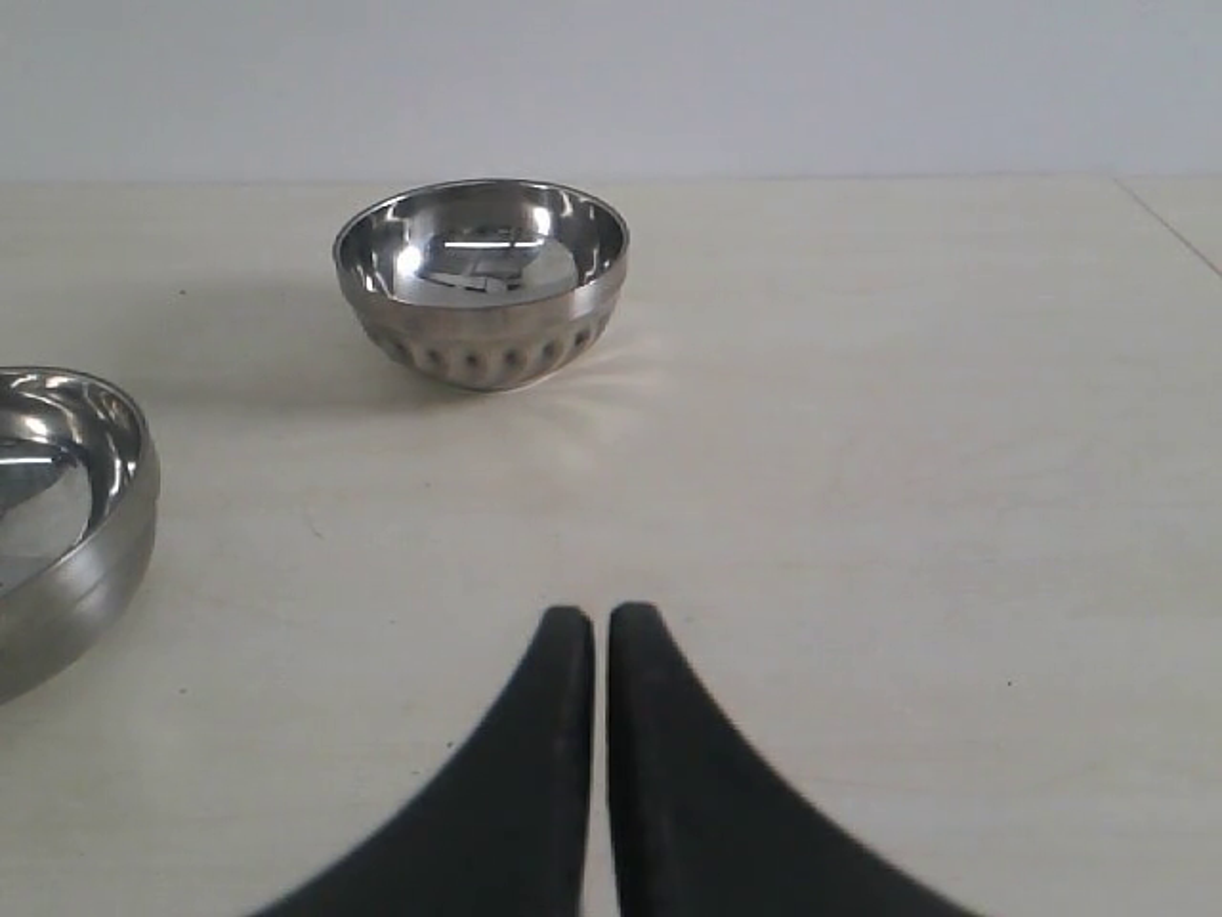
1. Can you tell whether the smooth bowl seen at x=485, y=281 is broader than 3 in?
Yes.
